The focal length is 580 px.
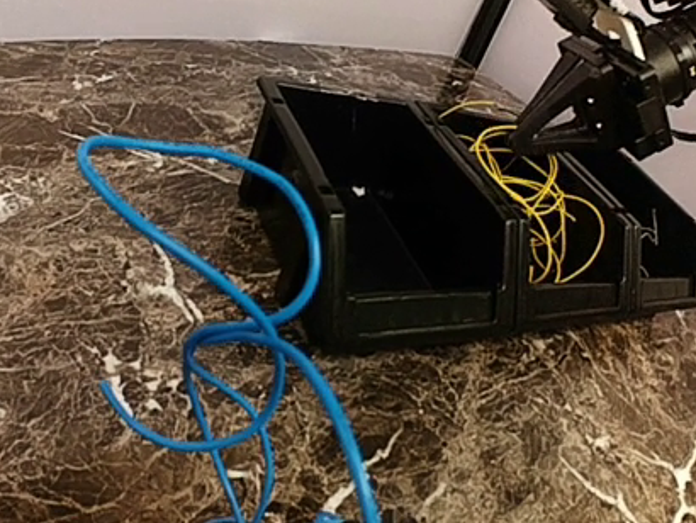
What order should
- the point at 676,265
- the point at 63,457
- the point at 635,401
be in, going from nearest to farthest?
the point at 63,457
the point at 635,401
the point at 676,265

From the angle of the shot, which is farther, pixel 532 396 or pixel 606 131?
pixel 606 131

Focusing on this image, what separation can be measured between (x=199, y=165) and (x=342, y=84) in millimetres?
259

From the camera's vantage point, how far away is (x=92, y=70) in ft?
1.48

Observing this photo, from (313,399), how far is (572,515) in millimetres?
149

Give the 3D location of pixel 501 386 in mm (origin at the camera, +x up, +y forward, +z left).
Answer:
(-74, 329, -90)

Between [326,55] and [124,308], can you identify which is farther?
[326,55]

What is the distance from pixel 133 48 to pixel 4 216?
11.02 inches

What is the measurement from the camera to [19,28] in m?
0.47

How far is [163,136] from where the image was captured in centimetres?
41.0

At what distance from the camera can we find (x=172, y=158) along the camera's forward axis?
15.50 inches

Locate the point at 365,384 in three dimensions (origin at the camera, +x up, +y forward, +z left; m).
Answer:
(-0.064, 0.298, -0.009)

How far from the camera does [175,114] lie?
1.448ft

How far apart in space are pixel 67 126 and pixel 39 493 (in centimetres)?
27.5

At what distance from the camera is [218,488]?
0.23m

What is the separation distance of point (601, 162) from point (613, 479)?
321 mm

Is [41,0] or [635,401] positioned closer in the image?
[635,401]

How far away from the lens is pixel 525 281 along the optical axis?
1.069 feet

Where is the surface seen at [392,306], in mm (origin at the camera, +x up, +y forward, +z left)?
(-22, 286, -22)

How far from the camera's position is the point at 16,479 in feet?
0.64

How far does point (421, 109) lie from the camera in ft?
1.32

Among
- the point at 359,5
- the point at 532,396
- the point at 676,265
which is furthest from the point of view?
the point at 359,5

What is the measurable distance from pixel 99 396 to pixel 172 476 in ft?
0.16
